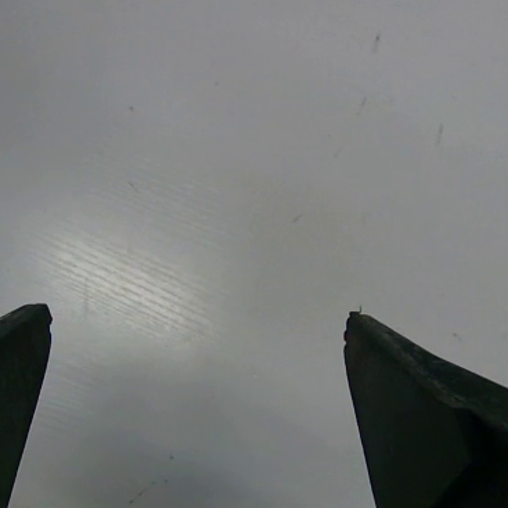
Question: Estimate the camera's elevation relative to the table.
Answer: about 367 millimetres

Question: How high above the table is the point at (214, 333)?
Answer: about 0 millimetres

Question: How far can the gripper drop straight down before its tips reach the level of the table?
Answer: about 217 millimetres

